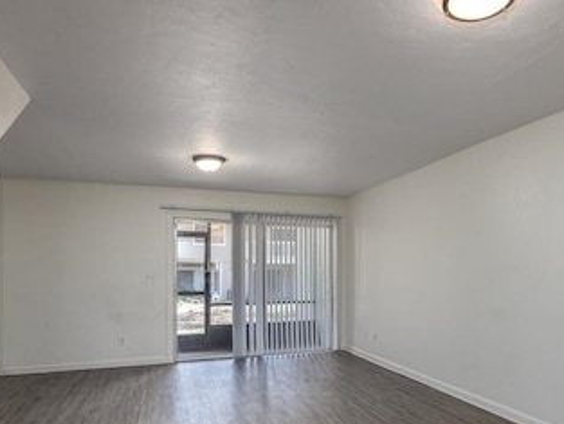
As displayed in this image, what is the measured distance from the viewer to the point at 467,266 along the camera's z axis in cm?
396

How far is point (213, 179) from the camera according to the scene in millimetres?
5782

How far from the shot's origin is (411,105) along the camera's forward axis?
121 inches

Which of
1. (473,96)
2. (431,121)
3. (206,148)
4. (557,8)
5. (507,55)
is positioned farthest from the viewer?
(206,148)

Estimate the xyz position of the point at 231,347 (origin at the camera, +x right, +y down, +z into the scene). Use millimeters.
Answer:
(-751, 2228, 6873)

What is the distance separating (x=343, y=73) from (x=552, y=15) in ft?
3.65

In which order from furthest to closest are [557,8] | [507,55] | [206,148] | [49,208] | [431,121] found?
[49,208], [206,148], [431,121], [507,55], [557,8]

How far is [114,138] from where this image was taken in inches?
161

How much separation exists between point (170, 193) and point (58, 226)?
1412 millimetres

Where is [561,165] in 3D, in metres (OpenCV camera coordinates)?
(2.10, -0.34, 3.01)

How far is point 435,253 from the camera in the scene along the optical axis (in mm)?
4508

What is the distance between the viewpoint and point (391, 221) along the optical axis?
5.49 metres

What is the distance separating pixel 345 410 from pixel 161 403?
5.92 ft

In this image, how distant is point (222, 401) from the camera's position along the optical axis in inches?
163

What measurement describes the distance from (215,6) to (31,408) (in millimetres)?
3990

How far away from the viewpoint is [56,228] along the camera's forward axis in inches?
234

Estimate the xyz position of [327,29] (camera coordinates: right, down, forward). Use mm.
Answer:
(248, -859, 2213)

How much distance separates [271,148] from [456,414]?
9.80ft

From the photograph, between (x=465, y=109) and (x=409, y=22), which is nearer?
(x=409, y=22)

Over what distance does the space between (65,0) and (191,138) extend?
6.17 ft

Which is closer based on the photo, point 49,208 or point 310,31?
point 310,31

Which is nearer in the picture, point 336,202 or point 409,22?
point 409,22

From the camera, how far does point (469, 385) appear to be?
3.77 m
